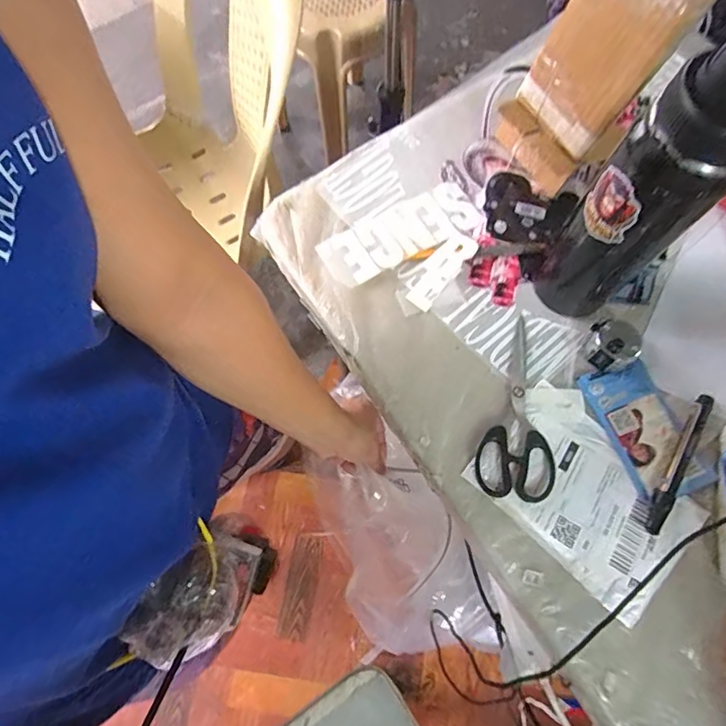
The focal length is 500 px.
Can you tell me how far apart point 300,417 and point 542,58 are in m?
0.438

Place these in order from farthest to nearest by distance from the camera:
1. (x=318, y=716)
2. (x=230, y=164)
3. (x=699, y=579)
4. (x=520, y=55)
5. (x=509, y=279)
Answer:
(x=230, y=164) > (x=520, y=55) > (x=509, y=279) > (x=699, y=579) > (x=318, y=716)

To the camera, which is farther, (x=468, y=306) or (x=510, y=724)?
(x=510, y=724)

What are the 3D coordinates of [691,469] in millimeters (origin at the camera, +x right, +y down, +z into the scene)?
(310, 100, 468)

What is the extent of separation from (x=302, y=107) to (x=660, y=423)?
1.557 meters

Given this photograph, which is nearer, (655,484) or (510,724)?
(655,484)

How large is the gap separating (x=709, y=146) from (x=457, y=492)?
0.326 m

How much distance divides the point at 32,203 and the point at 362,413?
0.450 m

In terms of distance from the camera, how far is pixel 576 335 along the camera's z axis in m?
0.518

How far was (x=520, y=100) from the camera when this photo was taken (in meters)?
0.544

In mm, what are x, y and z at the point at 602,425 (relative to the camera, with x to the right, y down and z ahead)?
(233, 61, 486)

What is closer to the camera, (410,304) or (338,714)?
(338,714)

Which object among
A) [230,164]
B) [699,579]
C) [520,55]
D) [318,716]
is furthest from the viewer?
[230,164]

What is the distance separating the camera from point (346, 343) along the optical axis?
0.518 m

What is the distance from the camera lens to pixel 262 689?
3.601 feet

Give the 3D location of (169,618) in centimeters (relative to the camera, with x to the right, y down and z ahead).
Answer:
(-15.7, 20.9, 41.1)

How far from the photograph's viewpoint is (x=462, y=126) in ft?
2.002

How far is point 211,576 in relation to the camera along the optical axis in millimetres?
437

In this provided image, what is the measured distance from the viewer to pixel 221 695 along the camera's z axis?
1.107 meters

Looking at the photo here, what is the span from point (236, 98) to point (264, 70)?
17.3 centimetres

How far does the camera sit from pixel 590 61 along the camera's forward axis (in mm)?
519

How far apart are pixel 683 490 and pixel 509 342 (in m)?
0.209

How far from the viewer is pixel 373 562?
71.1cm
